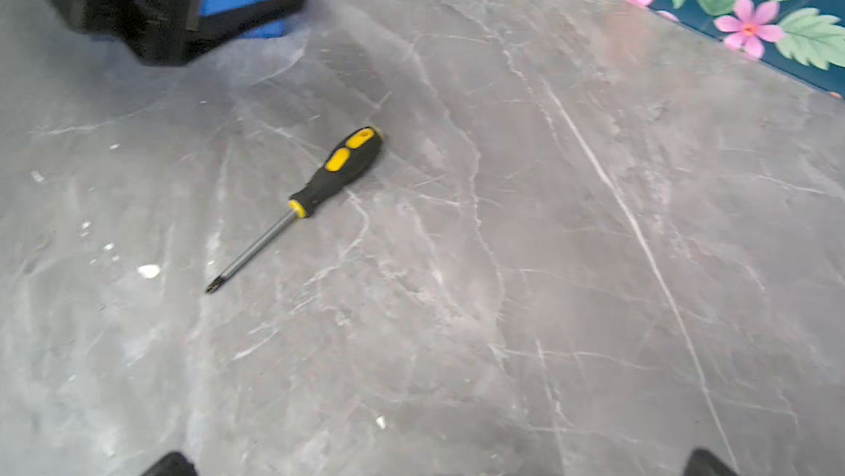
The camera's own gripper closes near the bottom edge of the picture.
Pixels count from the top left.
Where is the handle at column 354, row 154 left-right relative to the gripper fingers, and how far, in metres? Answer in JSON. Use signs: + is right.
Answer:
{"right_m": -0.048}
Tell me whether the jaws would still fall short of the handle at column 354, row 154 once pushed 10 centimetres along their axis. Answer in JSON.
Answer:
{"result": true}
